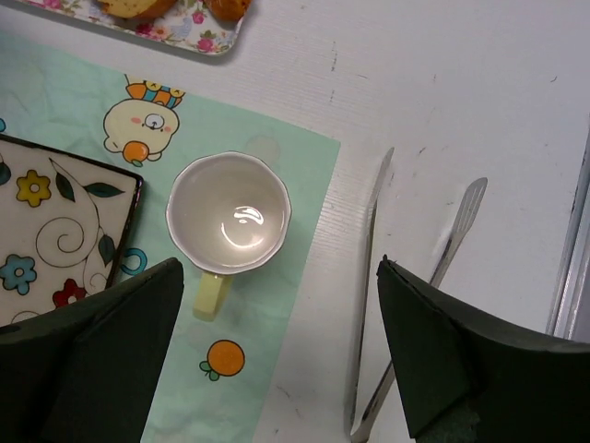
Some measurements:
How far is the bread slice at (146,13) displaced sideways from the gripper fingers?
Left 5.5 inches

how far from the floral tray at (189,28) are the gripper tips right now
12.7 inches

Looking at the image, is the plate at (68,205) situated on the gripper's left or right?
Left

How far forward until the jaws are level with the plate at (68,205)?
5.7 inches

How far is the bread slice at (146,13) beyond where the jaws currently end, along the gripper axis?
11.6 inches

